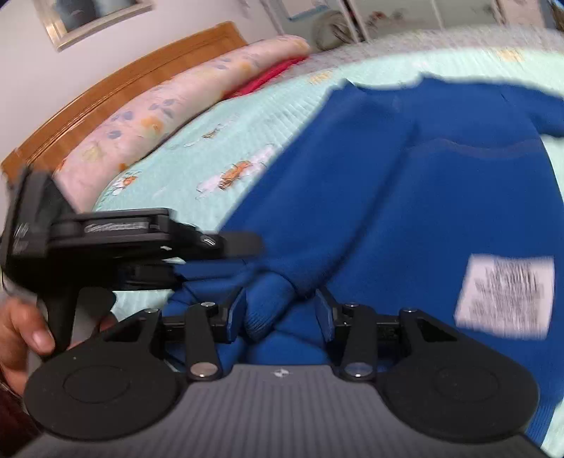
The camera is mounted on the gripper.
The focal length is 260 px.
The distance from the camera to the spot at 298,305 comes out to 147 millimeters.
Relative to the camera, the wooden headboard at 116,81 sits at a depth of 1029 millimeters.
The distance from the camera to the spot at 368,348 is 66 millimeters.
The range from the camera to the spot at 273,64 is 1256 millimeters.
